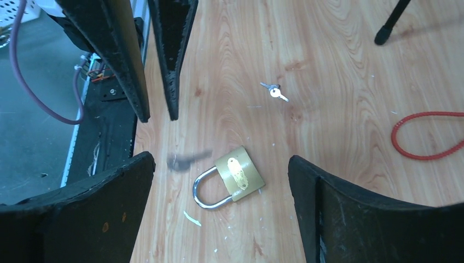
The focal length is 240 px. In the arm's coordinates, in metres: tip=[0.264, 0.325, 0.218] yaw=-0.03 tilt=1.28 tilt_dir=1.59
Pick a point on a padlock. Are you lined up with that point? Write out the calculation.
Padlock: pixel (221, 159)
Going straight down, the gripper lands at: (251, 197)
Gap right in the picture ≈ -0.041 m
Gap up in the picture ≈ 0.054 m
Picture right, in the arm's axes = (cos(yaw), sin(yaw)) = (cos(-0.03), sin(-0.03)) = (1.000, -0.030)
Picture up, in the arm's axes = (-sin(yaw), cos(yaw)) = (0.030, 1.000)
Move = gap right · picture right + gap up · picture up = -0.041 · (1.000, -0.030) + 0.054 · (0.030, 1.000) = (-0.039, 0.055) m
Target = tip + move = (0.264, 0.325) + (-0.039, 0.055) = (0.225, 0.380) m
Length of the move = √((-0.039)² + 0.055²) = 0.067 m
Lined up (within 0.02 m)? 0.067 ≥ 0.02, so no
